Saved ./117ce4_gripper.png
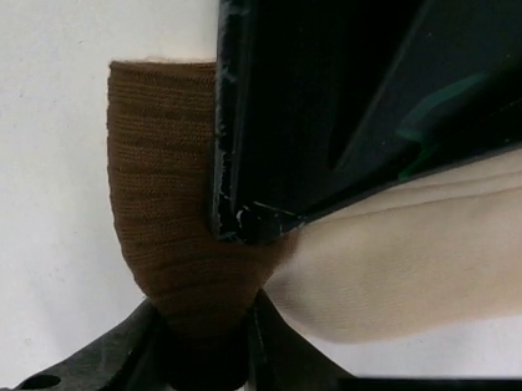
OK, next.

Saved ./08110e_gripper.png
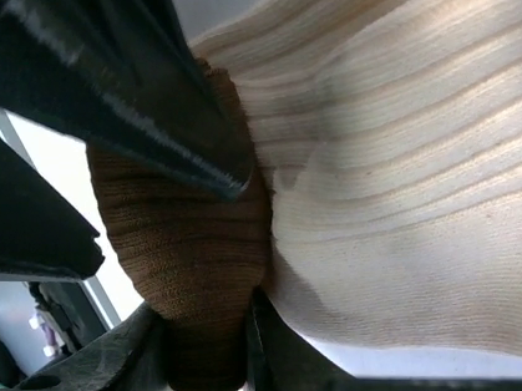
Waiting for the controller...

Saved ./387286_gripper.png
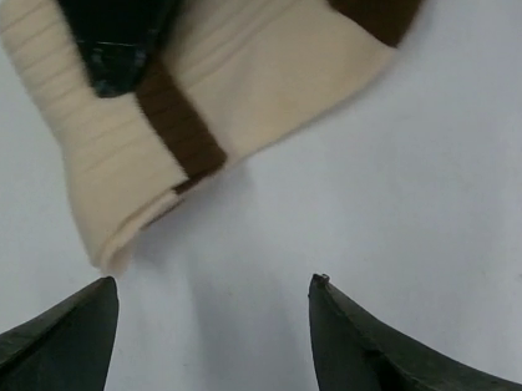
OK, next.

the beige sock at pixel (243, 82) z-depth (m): 0.19
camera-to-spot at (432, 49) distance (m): 0.20
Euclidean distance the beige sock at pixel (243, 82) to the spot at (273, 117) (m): 0.02
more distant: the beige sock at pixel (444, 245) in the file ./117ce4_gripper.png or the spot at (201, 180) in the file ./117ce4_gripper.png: beige sock at pixel (444, 245) in the file ./117ce4_gripper.png
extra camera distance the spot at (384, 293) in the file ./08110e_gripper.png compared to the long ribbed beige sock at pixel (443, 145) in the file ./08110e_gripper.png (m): 0.02
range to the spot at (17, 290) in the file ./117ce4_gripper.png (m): 0.15
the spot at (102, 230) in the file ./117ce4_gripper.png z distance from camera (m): 0.15
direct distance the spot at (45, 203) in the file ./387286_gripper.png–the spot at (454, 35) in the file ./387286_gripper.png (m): 0.18
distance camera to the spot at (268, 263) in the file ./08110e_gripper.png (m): 0.13
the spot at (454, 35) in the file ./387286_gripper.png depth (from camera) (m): 0.20
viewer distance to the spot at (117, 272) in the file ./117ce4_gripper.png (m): 0.15
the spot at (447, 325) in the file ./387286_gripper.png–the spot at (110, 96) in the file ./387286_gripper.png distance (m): 0.18
